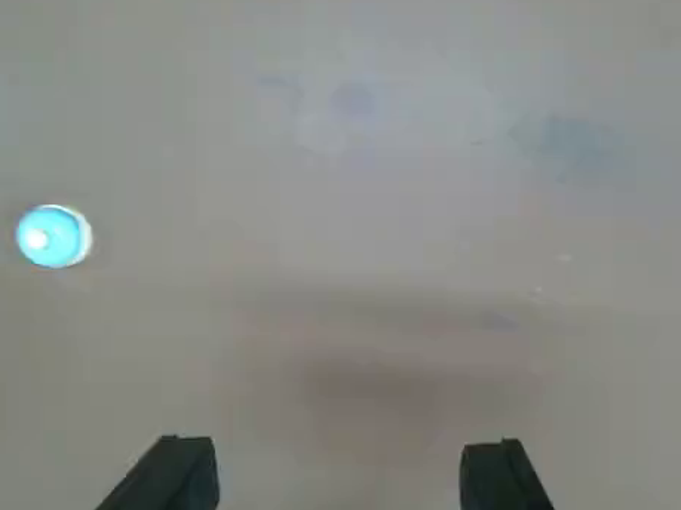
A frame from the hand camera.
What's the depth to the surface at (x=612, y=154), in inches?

21.7

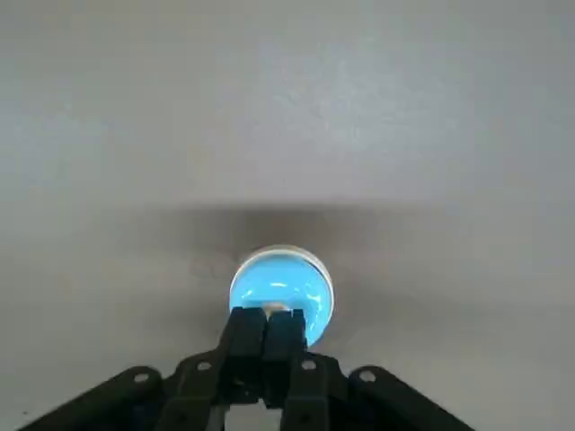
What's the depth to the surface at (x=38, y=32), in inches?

8.0

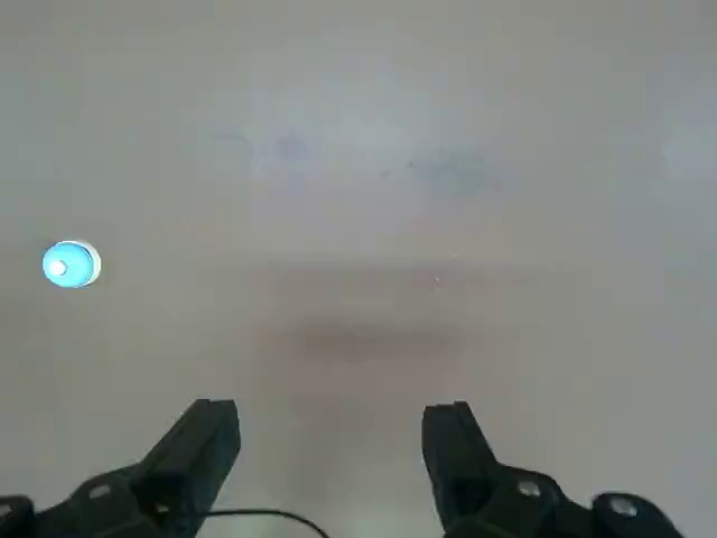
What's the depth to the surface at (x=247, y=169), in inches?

22.2

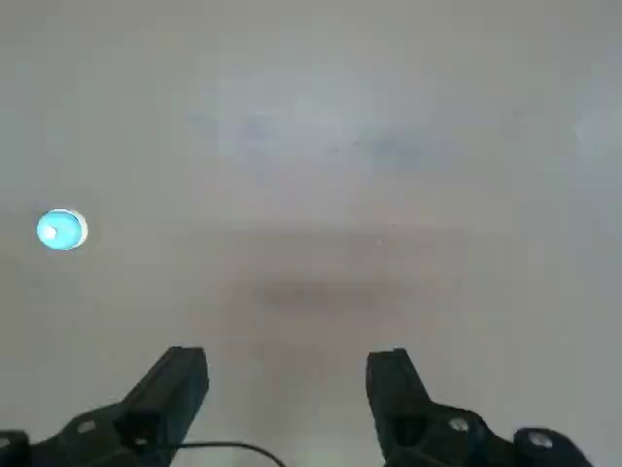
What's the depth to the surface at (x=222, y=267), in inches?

23.6

